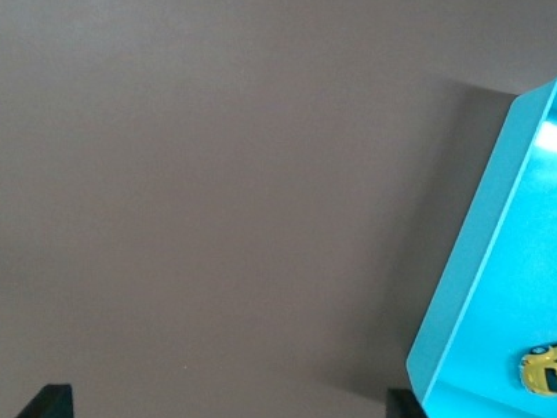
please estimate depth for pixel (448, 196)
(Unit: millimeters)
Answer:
540 mm.
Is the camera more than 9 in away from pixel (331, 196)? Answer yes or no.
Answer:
yes
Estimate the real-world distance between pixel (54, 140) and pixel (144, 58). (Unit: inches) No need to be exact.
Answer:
Looks like 5 in.
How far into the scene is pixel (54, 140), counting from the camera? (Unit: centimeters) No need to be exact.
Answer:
Approximately 54 cm.
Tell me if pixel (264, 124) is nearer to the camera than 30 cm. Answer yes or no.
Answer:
no
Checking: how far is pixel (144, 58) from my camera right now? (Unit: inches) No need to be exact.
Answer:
About 21 in.
